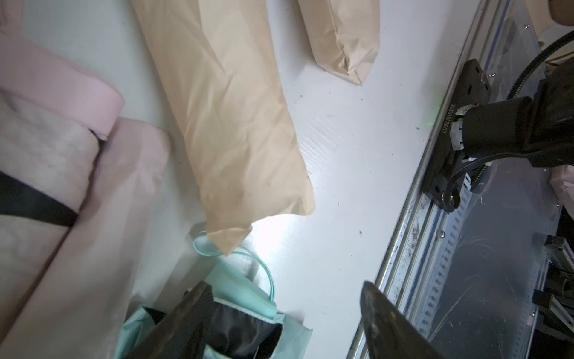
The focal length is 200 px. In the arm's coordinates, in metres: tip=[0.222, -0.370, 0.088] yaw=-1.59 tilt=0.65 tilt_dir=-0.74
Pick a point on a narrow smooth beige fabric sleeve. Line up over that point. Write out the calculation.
Narrow smooth beige fabric sleeve: at (208, 39)
Going straight down, the gripper lands at: (246, 247)
Gap right in the image ≈ -0.032 m
Gap up in the image ≈ 0.115 m
Image right, in the arm's axes = (cos(yaw), sin(yaw)) = (cos(-1.59), sin(-1.59)) = (-0.019, -1.000)
Image up, in the arm's axes = (-sin(yaw), cos(yaw)) = (1.000, -0.019)
Move = gap right · image right + gap up · image up = -0.032 · (-0.019, -1.000) + 0.115 · (1.000, -0.019) = (0.116, 0.030) m
Goal = tip + move = (0.222, -0.370) + (0.116, 0.030) = (0.338, -0.340) m
Distance to move = √(0.116² + 0.030²) = 0.120 m
Already lined up (within 0.02 m)? 0.120 ≥ 0.02, so no
